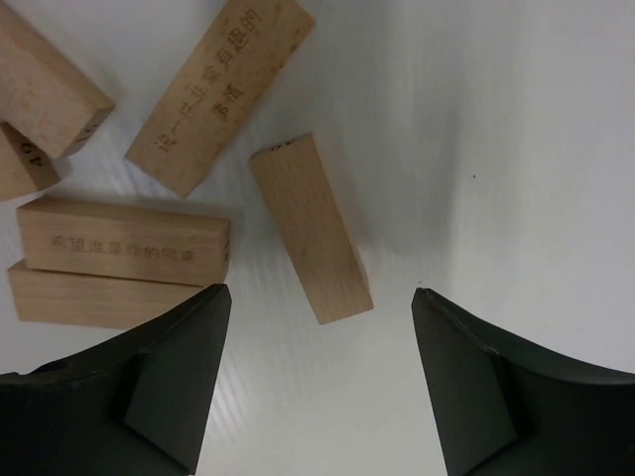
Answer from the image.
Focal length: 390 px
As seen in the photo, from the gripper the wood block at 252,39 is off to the left.
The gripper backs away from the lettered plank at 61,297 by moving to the right.
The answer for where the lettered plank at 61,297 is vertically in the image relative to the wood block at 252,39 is down.
